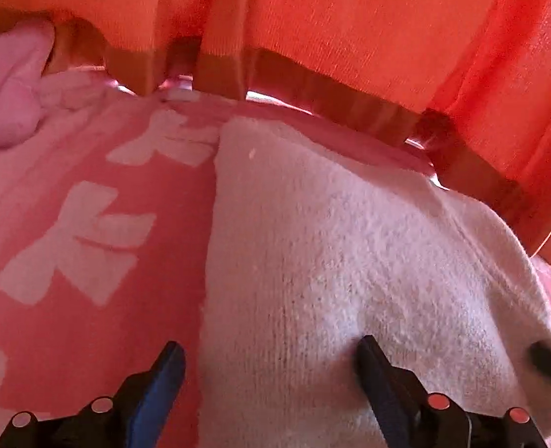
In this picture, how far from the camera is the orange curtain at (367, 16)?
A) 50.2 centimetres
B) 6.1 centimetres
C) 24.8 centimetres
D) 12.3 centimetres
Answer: C
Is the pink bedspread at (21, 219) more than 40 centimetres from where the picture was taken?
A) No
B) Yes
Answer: A
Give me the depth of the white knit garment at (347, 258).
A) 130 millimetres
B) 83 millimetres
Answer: A
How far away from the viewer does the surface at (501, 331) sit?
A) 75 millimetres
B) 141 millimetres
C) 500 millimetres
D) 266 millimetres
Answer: B
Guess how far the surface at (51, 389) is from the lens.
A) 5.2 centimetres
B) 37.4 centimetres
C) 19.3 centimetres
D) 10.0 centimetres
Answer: D
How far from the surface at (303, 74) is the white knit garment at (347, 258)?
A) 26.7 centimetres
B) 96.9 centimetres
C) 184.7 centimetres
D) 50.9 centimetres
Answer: A
